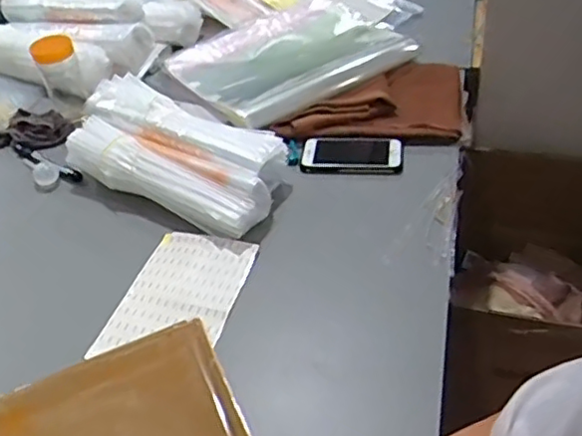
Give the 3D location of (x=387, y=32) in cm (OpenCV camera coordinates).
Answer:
(16.5, -31.9, 110.3)

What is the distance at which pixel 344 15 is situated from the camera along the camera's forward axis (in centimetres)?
112.6

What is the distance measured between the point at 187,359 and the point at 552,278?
26.13 inches

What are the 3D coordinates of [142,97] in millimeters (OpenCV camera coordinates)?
(-206, -168, 891)

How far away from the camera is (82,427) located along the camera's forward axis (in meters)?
0.61

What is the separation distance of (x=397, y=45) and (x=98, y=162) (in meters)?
0.51

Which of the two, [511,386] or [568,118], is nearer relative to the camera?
[511,386]

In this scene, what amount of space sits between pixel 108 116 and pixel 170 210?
0.618 feet

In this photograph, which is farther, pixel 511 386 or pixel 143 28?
pixel 143 28

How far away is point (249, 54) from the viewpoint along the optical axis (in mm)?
1114

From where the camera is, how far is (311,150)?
0.89 m

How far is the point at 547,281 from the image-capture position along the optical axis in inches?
41.37

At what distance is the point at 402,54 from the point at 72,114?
0.54 metres

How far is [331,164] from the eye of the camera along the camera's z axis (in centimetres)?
86.7

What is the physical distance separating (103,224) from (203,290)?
211mm

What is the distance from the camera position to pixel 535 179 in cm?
105.9

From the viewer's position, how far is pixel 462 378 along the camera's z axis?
2.849 feet

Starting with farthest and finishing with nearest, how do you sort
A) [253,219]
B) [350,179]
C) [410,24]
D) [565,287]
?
[410,24]
[565,287]
[350,179]
[253,219]

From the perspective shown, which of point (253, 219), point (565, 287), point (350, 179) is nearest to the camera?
point (253, 219)

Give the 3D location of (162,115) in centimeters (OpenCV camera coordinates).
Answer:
(-17.3, -13.8, 87.1)

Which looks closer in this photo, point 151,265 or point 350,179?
point 151,265

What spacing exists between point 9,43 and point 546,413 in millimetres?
1045

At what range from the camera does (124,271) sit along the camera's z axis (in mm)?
856
